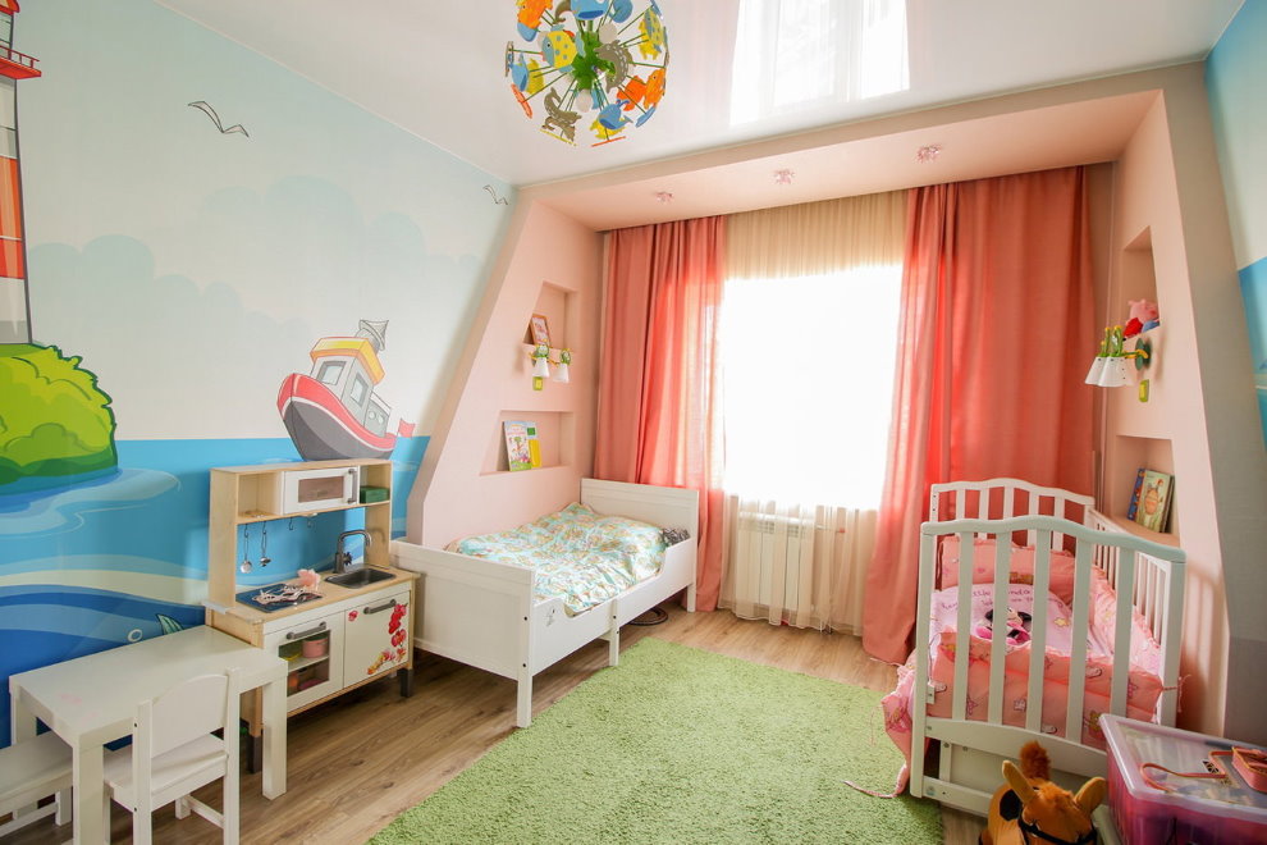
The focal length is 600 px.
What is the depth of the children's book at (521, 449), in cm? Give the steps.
Edges: (520, 420), (520, 471)
Actual size ≈ 34.4 cm
Size in pixels = 471 - 420 = 51 px
Depth = focal length × actual size / size in pixels = 600 × 34.4 / 51 = 404.7 cm
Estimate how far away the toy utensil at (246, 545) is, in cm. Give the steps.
Edges: (243, 525), (246, 574)
Actual size ≈ 21.2 cm
Size in pixels = √((246 - 243)² + (574 - 525)²) = 49 px
Depth = focal length × actual size / size in pixels = 600 × 21.2 / 49 = 259.6 cm
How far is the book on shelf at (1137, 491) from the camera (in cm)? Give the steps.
Edges: (1141, 467), (1130, 520)
Actual size ≈ 26.5 cm
Size in pixels = √((1141 - 1130)² + (520 - 467)²) = 54 px
Depth = focal length × actual size / size in pixels = 600 × 26.5 / 54 = 294.4 cm
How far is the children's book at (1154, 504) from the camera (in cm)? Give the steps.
Edges: (1161, 472), (1151, 531)
Actual size ≈ 26.1 cm
Size in pixels = √((1161 - 1151)² + (531 - 472)²) = 60 px
Depth = focal length × actual size / size in pixels = 600 × 26.1 / 60 = 261.0 cm
